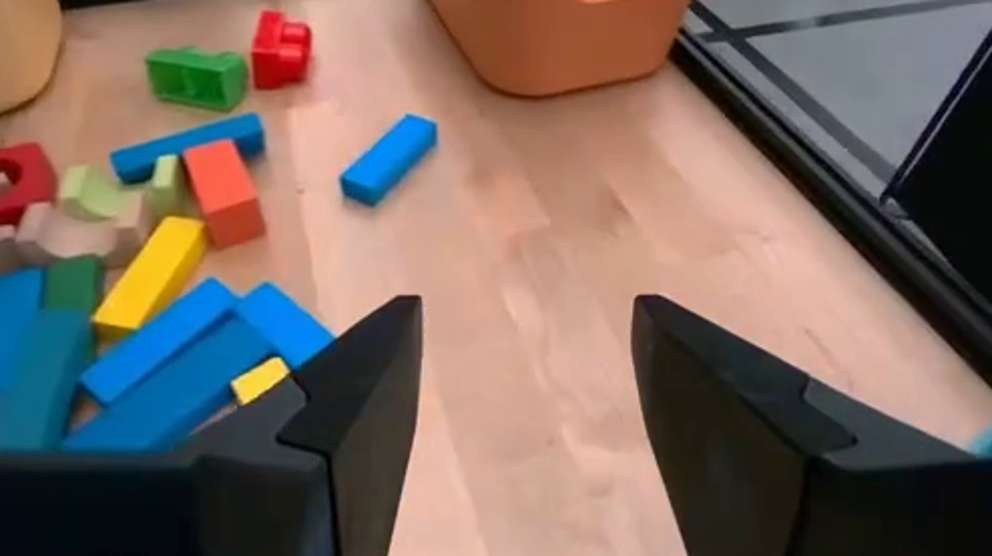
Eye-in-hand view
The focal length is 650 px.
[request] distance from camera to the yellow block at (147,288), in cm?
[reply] 33.1
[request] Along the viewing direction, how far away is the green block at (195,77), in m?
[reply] 0.456
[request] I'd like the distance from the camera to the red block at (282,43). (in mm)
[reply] 487
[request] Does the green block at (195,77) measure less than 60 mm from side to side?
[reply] Yes.
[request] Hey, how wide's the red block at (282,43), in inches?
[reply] 1.6
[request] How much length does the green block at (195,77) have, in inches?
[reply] 2.6
